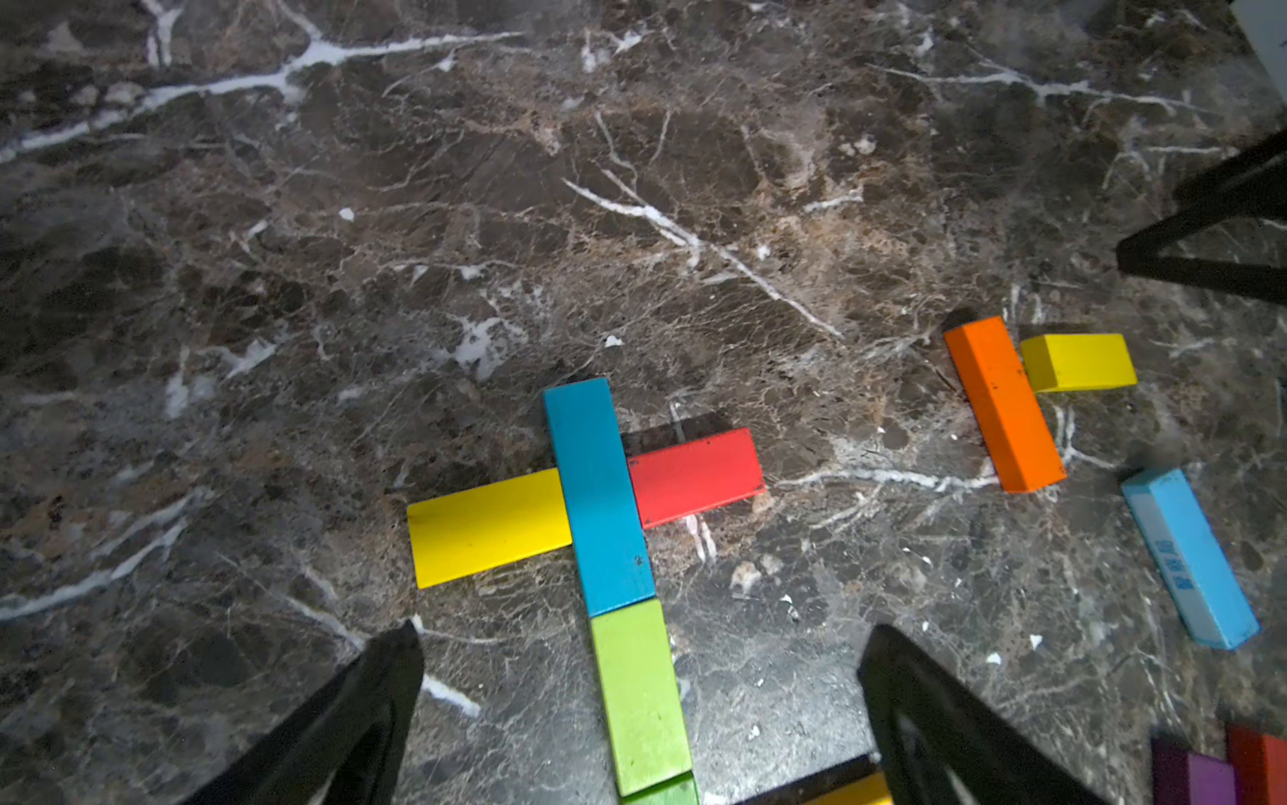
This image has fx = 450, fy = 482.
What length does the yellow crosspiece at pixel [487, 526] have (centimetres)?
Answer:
5.9
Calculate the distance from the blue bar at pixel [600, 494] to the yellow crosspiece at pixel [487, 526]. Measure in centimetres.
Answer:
4.6
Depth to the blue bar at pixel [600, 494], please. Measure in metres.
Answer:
0.190
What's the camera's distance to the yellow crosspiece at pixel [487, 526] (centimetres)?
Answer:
17.9
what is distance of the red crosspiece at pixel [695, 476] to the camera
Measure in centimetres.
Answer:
20.1
